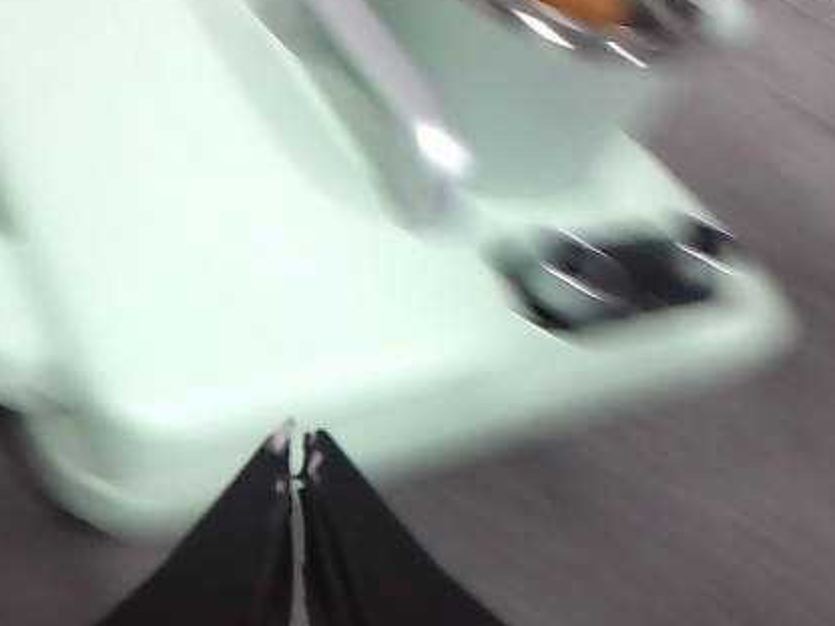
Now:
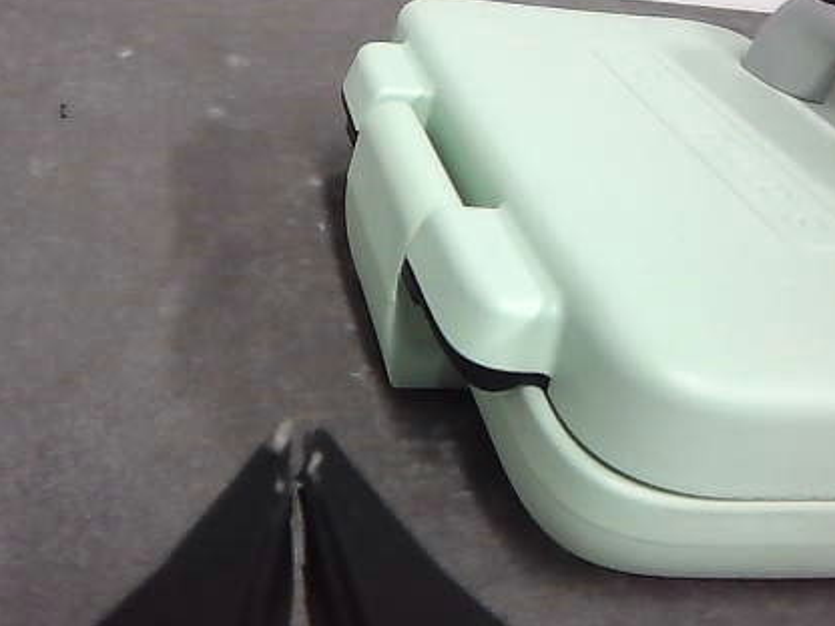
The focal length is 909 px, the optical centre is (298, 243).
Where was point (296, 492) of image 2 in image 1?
on the gripper
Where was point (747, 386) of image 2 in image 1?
[194, 411]
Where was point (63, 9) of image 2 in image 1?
out of view
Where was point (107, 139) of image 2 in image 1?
out of view
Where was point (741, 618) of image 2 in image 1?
hidden
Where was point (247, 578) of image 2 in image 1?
on the gripper
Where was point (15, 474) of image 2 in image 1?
out of view
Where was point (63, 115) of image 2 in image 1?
out of view
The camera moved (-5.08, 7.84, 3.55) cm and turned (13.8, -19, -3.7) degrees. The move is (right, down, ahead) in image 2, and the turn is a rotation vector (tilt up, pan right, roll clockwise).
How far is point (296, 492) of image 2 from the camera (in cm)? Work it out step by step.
Match in image 1: it moves with the camera, so can't triangulate
Depth by eye ≈ 10.3 cm
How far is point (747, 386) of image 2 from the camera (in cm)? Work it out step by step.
Match in image 1: (194, 411)
Lens distortion: small
Corrected for the turn = (194, 411) rotated by (-13.8, 19, 3.7) degrees = (485, 662)
Parallax in y = 662 - 386 = 276 px
Pixels from centre = 662 - 243 = 419 px
Depth = (focal length · move down - pixels from centre · move ahead) / parallax = (909 · 7.84 - 419 · 3.55) / 276 = (7126.56 - 1487.45) / 276 = 5639.11 / 276 = 20.4 cm
